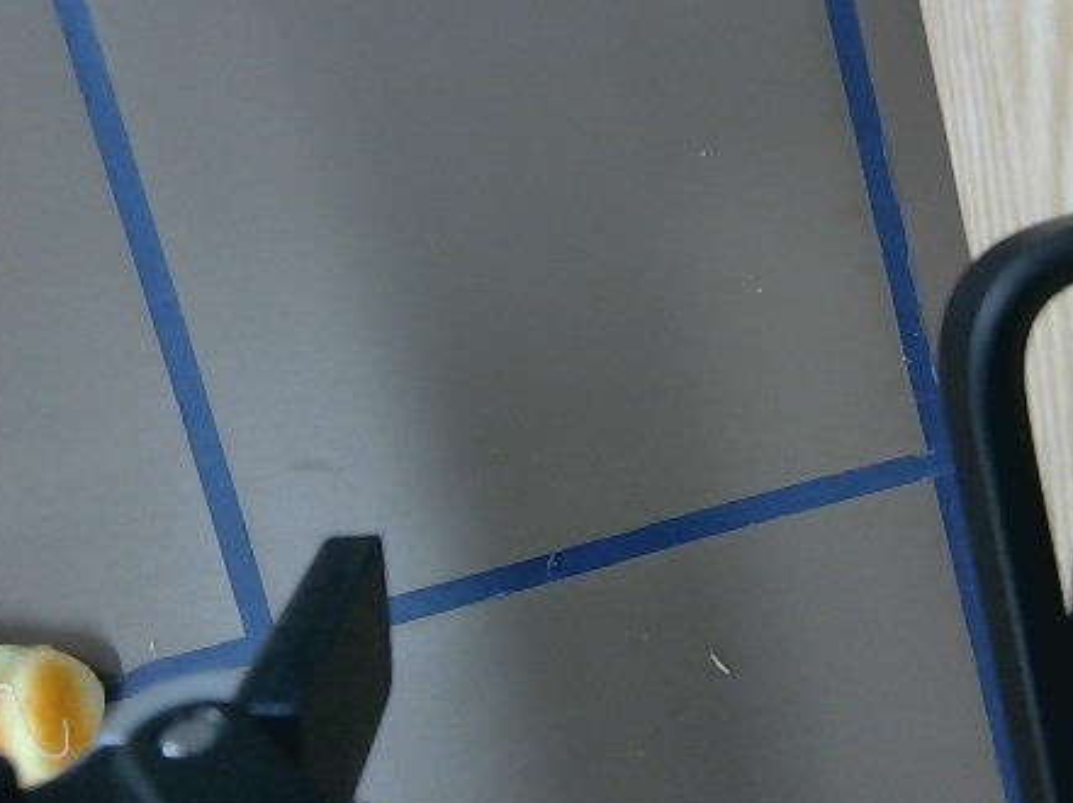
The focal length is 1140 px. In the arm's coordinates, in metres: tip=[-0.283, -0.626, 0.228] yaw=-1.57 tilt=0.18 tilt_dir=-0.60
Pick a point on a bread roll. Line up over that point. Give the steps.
Bread roll: at (23, 704)
Spot straight below the gripper: (630, 370)
Gap right in the picture ≈ -0.187 m
Gap up in the picture ≈ -0.094 m
Picture right, in the arm's axes = (cos(yaw), sin(yaw)) = (cos(-1.57), sin(-1.57)) = (0.001, -1.000)
Picture up, in the arm's axes = (-sin(yaw), cos(yaw)) = (1.000, 0.001)
Move = gap right · picture right + gap up · picture up = -0.187 · (0.001, -1.000) + (-0.094) · (1.000, 0.001) = (-0.094, 0.187) m
Goal = tip + move = (-0.283, -0.626) + (-0.094, 0.187) = (-0.377, -0.439) m
Length of the move = √((-0.094)² + 0.187²) = 0.209 m
Lined up before moving (within 0.02 m)? 0.209 ≥ 0.02, so no
